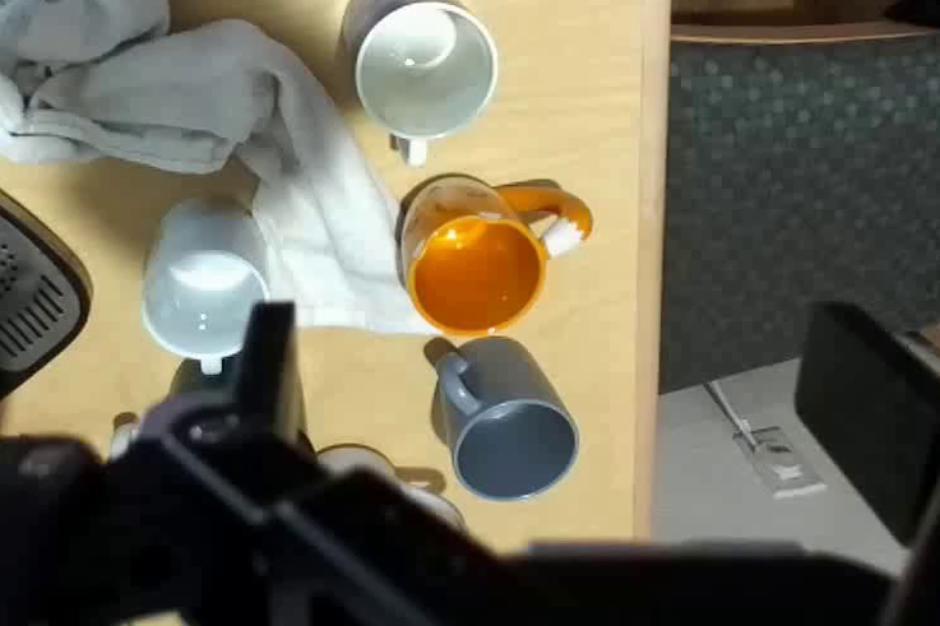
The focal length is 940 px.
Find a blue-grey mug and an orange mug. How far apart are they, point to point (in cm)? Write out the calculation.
Blue-grey mug: pixel (513, 440), depth ≈ 70.4 cm
Orange mug: pixel (477, 279), depth ≈ 61.7 cm
Difference across the image ≈ 13.1 cm
Depth difference = 70.4 − 61.7 = 8.7 cm
Total distance = √(difference across the image² + depth difference²) = √(13.1² + 8.7²) = 15.7 cm
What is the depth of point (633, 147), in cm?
65.8
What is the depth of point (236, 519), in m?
0.10
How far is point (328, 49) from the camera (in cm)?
59.3
